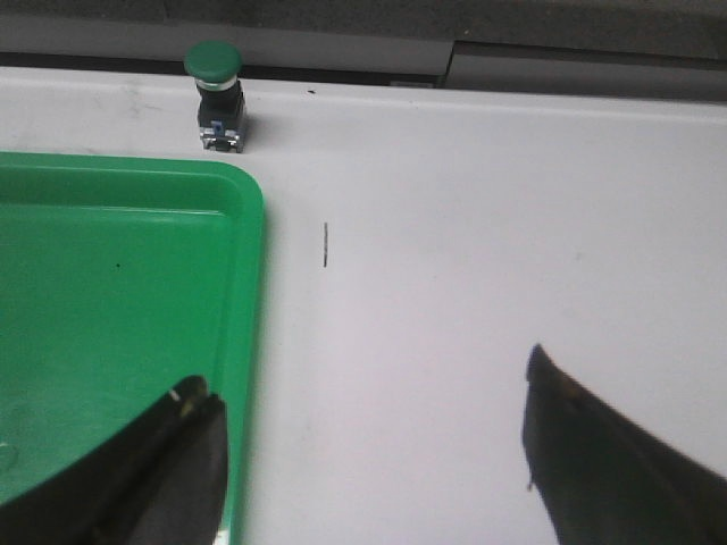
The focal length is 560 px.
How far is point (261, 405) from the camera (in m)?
0.332
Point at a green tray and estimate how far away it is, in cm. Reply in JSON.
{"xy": [130, 256], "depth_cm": 37.5}
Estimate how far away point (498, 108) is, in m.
0.489
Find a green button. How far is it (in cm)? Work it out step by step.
Location: (212, 61)
Opposite edges: (184, 61), (241, 61)
Span in pixels = 241 - 184 = 57 px
Physical span ≈ 3.7 cm
Depth = focal length * physical span / span in pixels = 560 * 3.7 / 57 = 36.4 cm
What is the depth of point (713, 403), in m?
0.362
